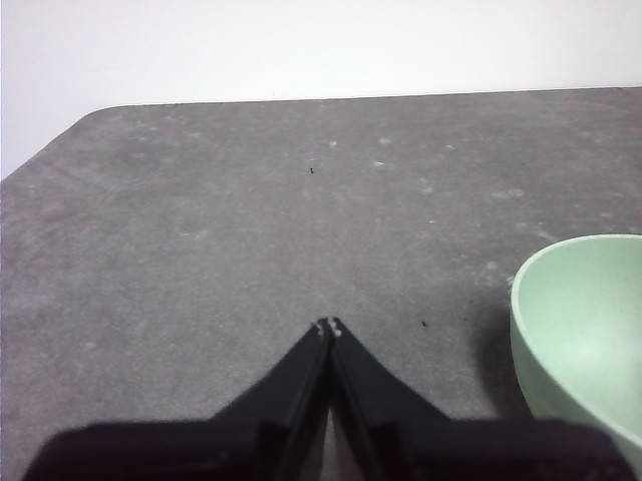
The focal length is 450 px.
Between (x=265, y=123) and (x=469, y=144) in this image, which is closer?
(x=469, y=144)

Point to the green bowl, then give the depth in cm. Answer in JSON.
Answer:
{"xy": [587, 320], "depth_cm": 26.6}

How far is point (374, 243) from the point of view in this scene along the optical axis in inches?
15.39

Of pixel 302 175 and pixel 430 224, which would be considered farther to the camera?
pixel 302 175

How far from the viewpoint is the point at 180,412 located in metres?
0.25

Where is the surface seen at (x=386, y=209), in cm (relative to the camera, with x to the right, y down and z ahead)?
(5.6, -3.0, 43.9)

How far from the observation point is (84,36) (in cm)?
67.7

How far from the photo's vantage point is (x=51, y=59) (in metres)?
0.69

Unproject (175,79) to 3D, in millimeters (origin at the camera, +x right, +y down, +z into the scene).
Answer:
(-241, -255, 719)

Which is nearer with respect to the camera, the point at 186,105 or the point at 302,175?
the point at 302,175

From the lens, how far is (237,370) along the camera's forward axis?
0.905ft

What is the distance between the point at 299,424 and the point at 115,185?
48.2cm

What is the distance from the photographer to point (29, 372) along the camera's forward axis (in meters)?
0.28

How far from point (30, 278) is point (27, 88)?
1.619 feet

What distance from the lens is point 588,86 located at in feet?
2.54

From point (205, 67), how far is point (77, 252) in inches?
16.94

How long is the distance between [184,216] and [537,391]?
0.34 m

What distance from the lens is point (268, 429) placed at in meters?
0.06
